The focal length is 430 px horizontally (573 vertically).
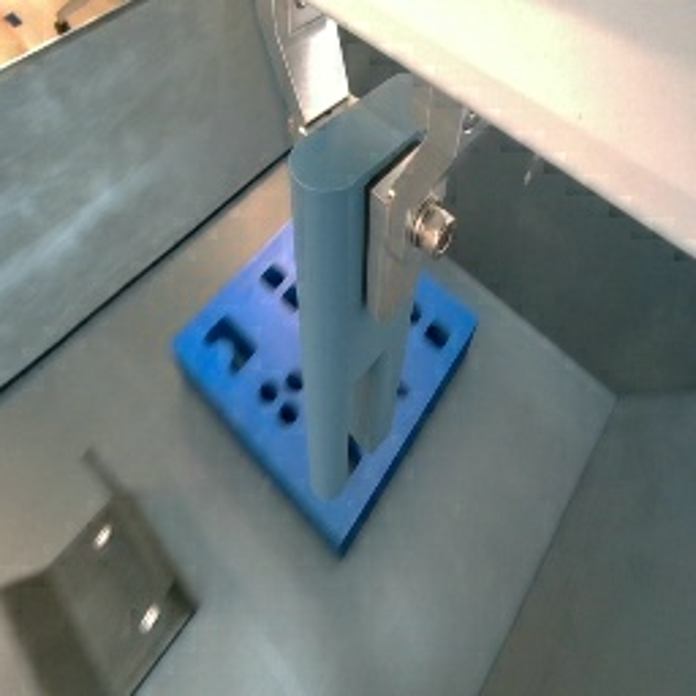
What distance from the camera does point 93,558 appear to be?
0.381m

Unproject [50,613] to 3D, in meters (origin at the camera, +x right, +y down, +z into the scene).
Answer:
(-0.243, 0.167, 0.352)

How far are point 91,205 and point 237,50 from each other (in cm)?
25.5

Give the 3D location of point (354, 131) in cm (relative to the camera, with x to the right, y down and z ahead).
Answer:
(0.4, -4.7, 12.4)

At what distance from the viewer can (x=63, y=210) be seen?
18.98 inches

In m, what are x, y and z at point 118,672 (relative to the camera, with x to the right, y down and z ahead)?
(-0.182, 0.200, 0.344)

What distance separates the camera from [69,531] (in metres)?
0.398

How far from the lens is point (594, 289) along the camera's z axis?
44.0cm

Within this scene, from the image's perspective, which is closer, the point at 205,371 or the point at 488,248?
the point at 205,371

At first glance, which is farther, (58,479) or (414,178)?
(58,479)

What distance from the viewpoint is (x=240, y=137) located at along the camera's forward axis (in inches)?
23.18

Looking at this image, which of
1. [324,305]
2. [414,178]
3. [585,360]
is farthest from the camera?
[585,360]

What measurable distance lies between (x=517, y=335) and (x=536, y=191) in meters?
0.125

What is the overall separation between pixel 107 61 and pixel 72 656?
0.480m

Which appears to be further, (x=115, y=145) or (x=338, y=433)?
(x=115, y=145)

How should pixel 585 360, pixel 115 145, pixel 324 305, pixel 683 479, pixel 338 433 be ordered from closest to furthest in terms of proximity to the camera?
pixel 324 305 → pixel 338 433 → pixel 683 479 → pixel 585 360 → pixel 115 145

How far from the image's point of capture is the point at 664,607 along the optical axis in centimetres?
30.4

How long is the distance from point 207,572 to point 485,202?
413 millimetres

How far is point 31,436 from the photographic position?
1.436ft

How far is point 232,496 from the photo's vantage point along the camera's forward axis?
41.4cm

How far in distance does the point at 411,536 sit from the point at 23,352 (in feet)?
1.447

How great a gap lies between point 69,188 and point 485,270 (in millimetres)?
495

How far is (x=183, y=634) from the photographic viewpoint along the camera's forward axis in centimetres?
36.3
